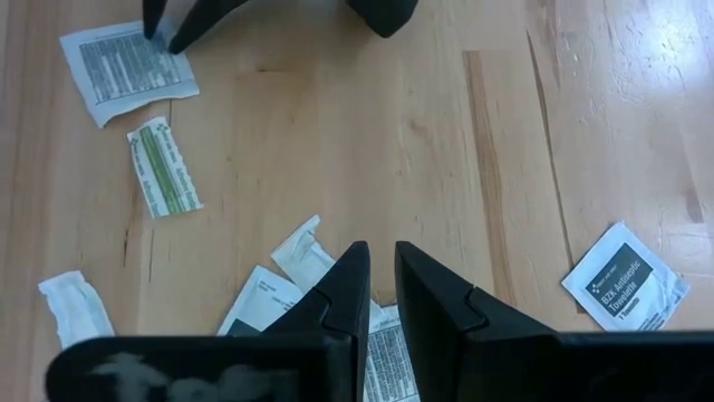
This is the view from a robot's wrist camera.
Would a ruler show the white printed packet @ (628,289) as wider than 20 mm? Reply YES or NO. YES.
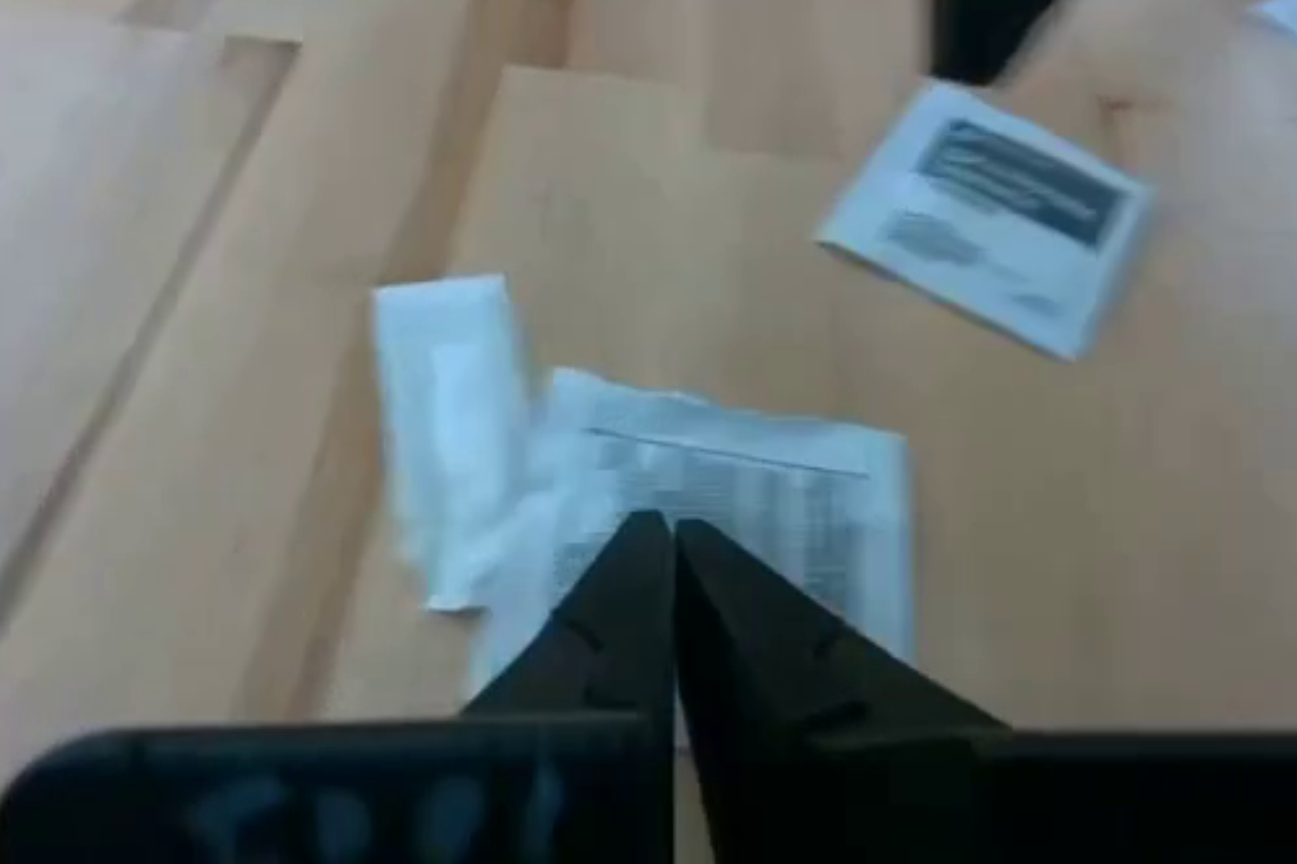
Would a ruler show the narrow white packet @ (447,330) as wider than 9.9 mm? Reply YES or NO. YES.
